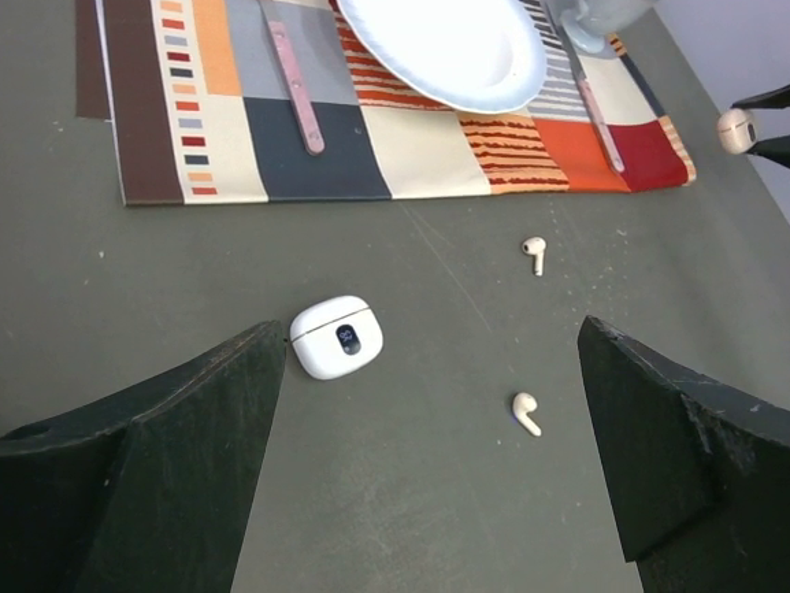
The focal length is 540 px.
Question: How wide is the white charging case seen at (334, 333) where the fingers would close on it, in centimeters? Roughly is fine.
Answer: Probably around 5 centimeters.

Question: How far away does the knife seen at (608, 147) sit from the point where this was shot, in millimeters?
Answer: It's roughly 550 millimeters from the lens.

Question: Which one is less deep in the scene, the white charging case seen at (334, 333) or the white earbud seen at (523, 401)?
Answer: It looks like the white charging case is nearer.

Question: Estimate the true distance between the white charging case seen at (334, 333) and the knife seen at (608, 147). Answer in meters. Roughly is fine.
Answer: Somewhere around 0.37 meters.

